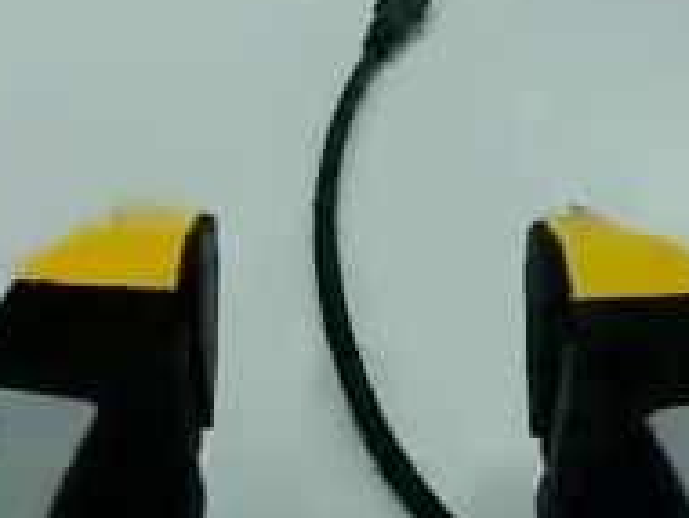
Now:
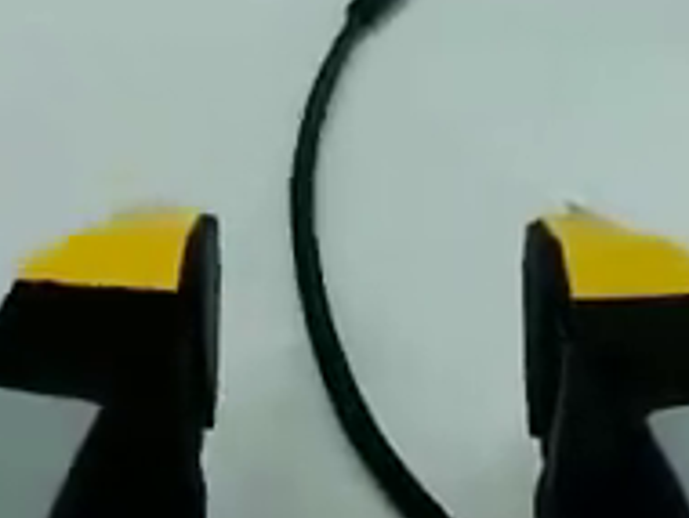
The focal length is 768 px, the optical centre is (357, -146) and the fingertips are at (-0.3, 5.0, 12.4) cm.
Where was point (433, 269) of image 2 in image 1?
[446, 294]
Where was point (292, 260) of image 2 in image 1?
[316, 286]
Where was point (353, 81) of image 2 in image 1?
[370, 112]
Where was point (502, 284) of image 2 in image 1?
[505, 291]
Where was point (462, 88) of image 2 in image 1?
[474, 120]
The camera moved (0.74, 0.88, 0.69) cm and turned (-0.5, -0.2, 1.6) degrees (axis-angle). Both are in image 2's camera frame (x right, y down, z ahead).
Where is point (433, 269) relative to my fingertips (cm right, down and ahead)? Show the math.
Same point in image 1: (446, 294)
Lens distortion: too large to triangulate
Estimated depth: about 14.7 cm
Right of the camera: about 1.6 cm
Down from the camera: about 8.9 cm
Offset = (right, down, depth) - fingertips = (1.6, 8.9, 14.7) - (-0.3, 5.0, 12.4) = (1.9, 3.9, 2.3) cm
Would closing now pinch that exact spot? no
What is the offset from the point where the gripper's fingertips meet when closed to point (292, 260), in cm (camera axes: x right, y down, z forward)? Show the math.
Same point in image 1: (316, 286)
Lens distortion: too large to triangulate
Estimated depth: about 14.6 cm
Right of the camera: about -1.4 cm
Down from the camera: about 8.6 cm
Offset = (right, down, depth) - fingertips = (-1.4, 8.6, 14.6) - (-0.3, 5.0, 12.4) = (-1.1, 3.6, 2.2) cm
Would closing now pinch that exact spot? no
